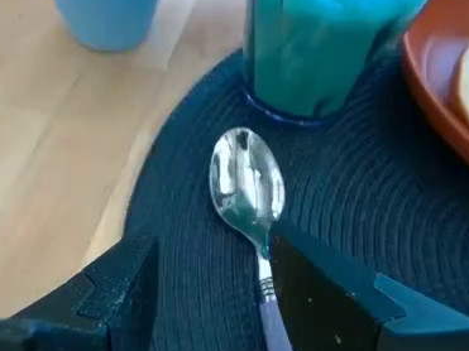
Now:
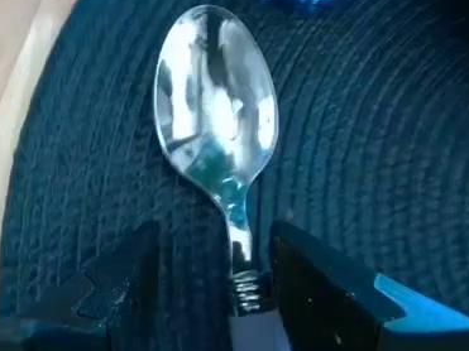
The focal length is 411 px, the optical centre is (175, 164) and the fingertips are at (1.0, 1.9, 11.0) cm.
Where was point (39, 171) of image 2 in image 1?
[139, 221]
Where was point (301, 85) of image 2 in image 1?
[300, 174]
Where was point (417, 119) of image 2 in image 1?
[377, 194]
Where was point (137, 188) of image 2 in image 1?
[199, 233]
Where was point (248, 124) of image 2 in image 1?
[266, 187]
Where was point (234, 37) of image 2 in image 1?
[256, 142]
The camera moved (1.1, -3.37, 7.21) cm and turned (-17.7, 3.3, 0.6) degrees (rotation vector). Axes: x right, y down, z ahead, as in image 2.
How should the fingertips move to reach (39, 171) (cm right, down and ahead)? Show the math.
Match in image 1: (139, 221)
Lens distortion: small
Without the rotation = (139, 221) rotated by (17.7, -3.3, -0.6) degrees = (114, 93)
Disparity in y = 93 - 171 = -78 px
Pixels from centre = 93 - 164 = -71 px
Depth = (focal length * move down - pixels from centre * move ahead) / disparity = (411 * (-3.37) - (-71) * 7.21) / (-78) = (-1385.07 - (-511.91)) / (-78) = -873.16 / (-78) = 11.2 cm
Right of the camera = (x - centre x) * depth / focal length = (39 - 175) * 11.2 / 411 = -3.7 cm
Down from the camera = (y - centre y) * depth / focal length = (171 - 164) * 11.2 / 411 = 0.2 cm
From the fingertips = (right, down, depth) - fingertips = (-3.7, 0.2, 11.2) - (1.0, 1.9, 11.0) = (-4.7, -1.7, 0.2) cm
Between the fingers? maybe
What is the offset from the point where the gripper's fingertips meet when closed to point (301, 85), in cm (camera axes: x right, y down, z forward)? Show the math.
Match in image 1: (300, 174)
Lens distortion: small
Without the rotation = (300, 174) rotated by (17.7, -3.3, -0.6) degrees = (278, 43)
Disparity in y = 43 - 85 = -42 px
Pixels from centre = 43 - 164 = -121 px
Depth = (focal length * move down - pixels from centre * move ahead) / disparity = (411 * (-3.37) - (-121) * 7.21) / (-42) = (-1385.07 - (-872.41)) / (-42) = -512.66 / (-42) = 12.2 cm
Right of the camera = (x - centre x) * depth / focal length = (301 - 175) * 12.2 / 411 = 3.7 cm
Down from the camera = (y - centre y) * depth / focal length = (85 - 164) * 12.2 / 411 = -2.3 cm
From the fingertips = (right, down, depth) - fingertips = (3.7, -2.3, 12.2) - (1.0, 1.9, 11.0) = (2.7, -4.2, 1.2) cm
Between the fingers? no
